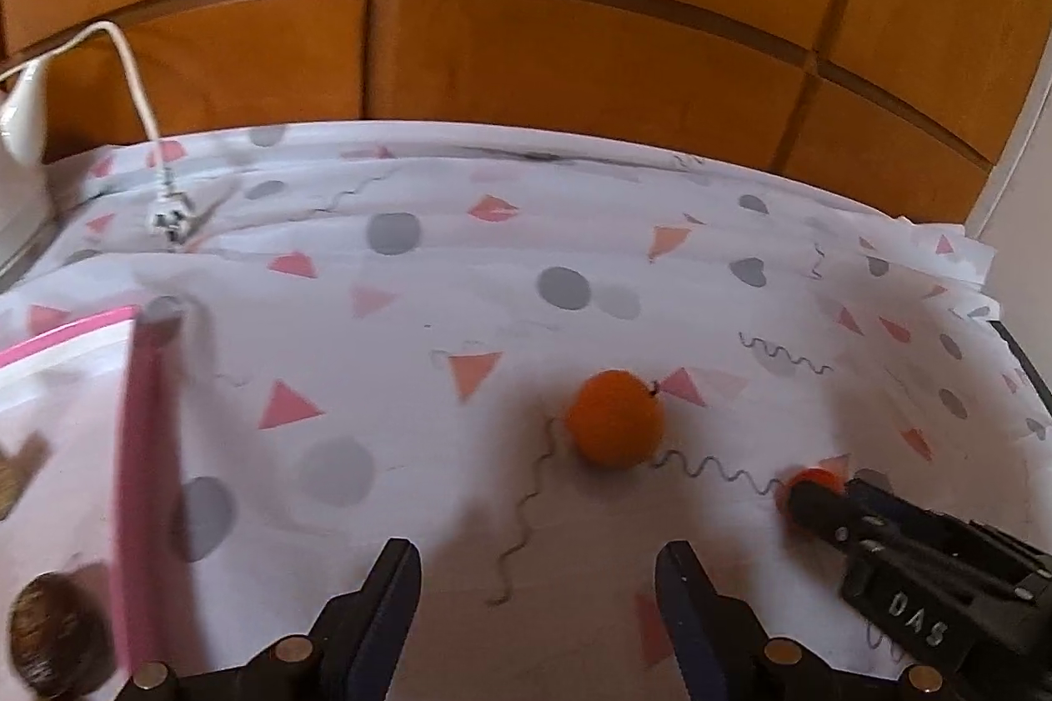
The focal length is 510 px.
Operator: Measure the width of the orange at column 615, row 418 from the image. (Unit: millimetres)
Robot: Approximately 37 millimetres.
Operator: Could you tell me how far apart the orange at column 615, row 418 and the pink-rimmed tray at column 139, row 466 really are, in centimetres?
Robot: Close to 17.5 centimetres.
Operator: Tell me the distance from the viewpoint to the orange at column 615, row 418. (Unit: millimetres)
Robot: That's 187 millimetres.
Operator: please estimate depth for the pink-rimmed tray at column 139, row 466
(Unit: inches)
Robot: I'd say 5.5 inches.
